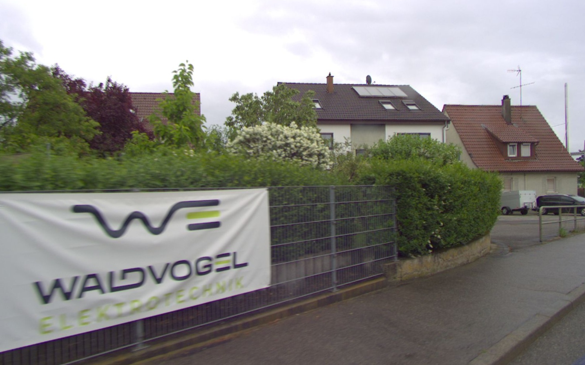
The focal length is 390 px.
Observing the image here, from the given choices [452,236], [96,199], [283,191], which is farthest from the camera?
[452,236]

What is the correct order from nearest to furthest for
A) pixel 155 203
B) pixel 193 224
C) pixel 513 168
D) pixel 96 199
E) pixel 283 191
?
pixel 96 199
pixel 155 203
pixel 193 224
pixel 283 191
pixel 513 168

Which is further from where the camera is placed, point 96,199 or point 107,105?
point 107,105

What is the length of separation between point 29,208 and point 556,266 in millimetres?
8441

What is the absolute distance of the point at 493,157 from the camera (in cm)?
3413

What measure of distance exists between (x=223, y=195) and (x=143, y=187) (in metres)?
0.79

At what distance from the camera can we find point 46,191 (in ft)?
9.51

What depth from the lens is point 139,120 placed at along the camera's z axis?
16005 millimetres

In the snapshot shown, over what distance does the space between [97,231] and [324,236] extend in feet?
10.8

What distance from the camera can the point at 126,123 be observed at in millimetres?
14798

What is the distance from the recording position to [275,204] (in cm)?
456

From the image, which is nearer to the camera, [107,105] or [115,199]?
[115,199]

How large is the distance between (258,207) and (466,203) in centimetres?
469

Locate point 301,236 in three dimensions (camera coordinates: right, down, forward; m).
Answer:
(0.11, 0.69, 5.13)

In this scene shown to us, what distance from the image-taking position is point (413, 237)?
6149 mm

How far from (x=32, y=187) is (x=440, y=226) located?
18.5ft

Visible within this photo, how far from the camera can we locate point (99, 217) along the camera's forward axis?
2815 mm

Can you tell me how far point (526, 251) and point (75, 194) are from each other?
976cm

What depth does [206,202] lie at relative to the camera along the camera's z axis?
3476 mm

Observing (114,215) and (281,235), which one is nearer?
(114,215)

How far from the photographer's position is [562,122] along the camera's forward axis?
37.0 m

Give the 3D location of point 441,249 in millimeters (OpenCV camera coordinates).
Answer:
(2531, 1101, 6935)

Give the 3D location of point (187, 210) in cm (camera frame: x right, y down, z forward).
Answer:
(-93, 24, 336)
